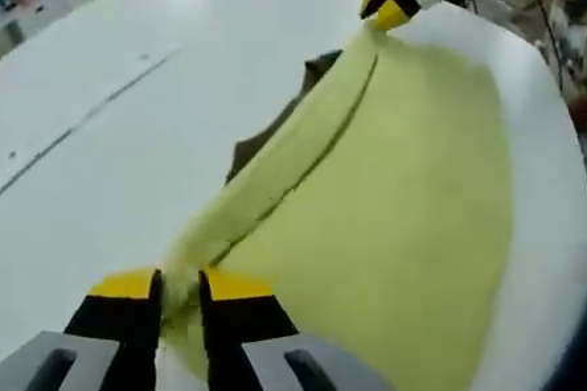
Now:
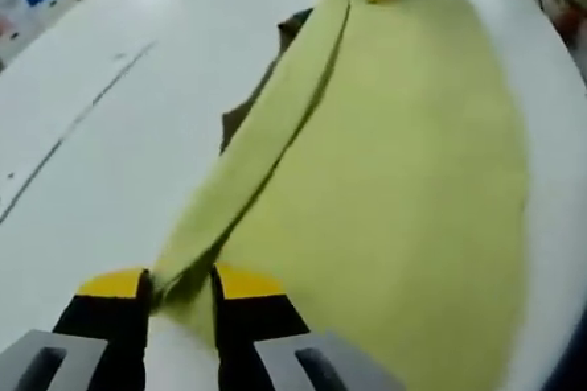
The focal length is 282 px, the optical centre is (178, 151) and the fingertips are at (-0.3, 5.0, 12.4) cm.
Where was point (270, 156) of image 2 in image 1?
[278, 189]
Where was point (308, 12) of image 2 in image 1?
[337, 54]
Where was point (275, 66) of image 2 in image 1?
[296, 105]
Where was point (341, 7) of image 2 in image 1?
[370, 55]
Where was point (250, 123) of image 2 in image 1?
[263, 158]
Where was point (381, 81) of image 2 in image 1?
[394, 140]
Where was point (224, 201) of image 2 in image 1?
[228, 222]
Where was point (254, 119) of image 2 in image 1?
[268, 155]
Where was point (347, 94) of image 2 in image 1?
[360, 145]
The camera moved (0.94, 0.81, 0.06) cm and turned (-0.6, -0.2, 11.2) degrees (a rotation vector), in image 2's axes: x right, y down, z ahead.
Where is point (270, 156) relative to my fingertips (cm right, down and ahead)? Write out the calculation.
In image 1: (278, 189)
Lens distortion: too large to triangulate
Estimated depth: about 15.2 cm
Right of the camera = (x - centre x) * depth / focal length = (270 - 178) * 15.2 / 282 = 5.0 cm
Down from the camera = (y - centre y) * depth / focal length = (156 - 151) * 15.2 / 282 = 0.3 cm
Offset = (right, down, depth) - fingertips = (5.0, 0.3, 15.2) - (-0.3, 5.0, 12.4) = (5.3, -4.7, 2.8) cm
Between the fingers? no
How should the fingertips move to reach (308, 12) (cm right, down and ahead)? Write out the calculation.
In image 1: (337, 54)
Lens distortion: too large to triangulate
Estimated depth: about 22.3 cm
Right of the camera: about 12.4 cm
Down from the camera: about -13.1 cm
Offset = (right, down, depth) - fingertips = (12.4, -13.1, 22.3) - (-0.3, 5.0, 12.4) = (12.7, -18.1, 9.9) cm
Between the fingers? no
